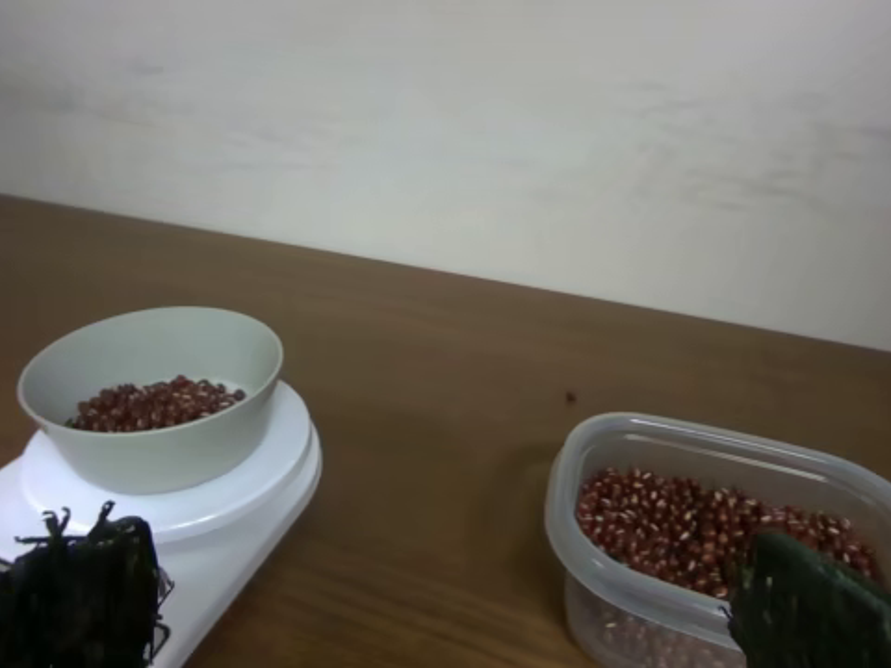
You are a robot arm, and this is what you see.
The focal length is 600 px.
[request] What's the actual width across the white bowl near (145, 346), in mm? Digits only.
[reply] 108
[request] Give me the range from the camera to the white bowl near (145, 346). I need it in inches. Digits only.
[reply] 13.6
